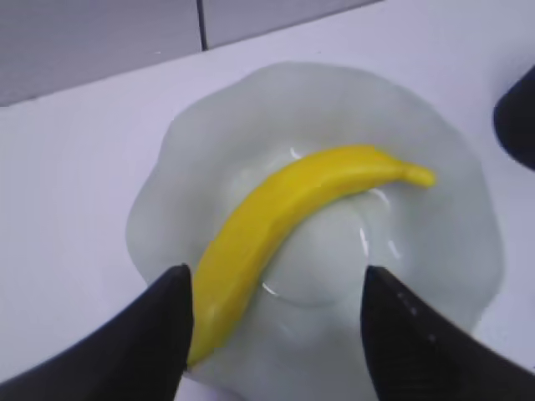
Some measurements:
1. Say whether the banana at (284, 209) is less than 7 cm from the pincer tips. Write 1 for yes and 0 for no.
0
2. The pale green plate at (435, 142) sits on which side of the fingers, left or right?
Right.
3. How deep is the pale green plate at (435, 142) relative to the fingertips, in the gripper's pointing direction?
~15.7 cm.
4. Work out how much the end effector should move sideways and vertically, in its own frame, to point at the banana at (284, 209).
Right 0.7 cm, down 3.0 cm.
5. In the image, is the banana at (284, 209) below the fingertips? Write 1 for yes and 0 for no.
0.
